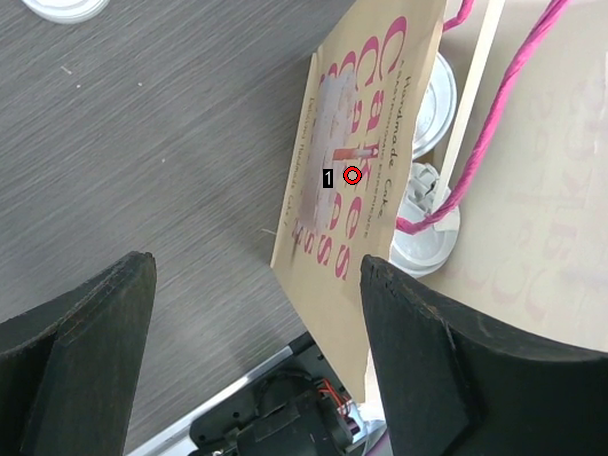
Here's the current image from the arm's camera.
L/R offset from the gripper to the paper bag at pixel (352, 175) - right 5.0 cm
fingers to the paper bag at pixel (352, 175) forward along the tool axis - 8.6 cm
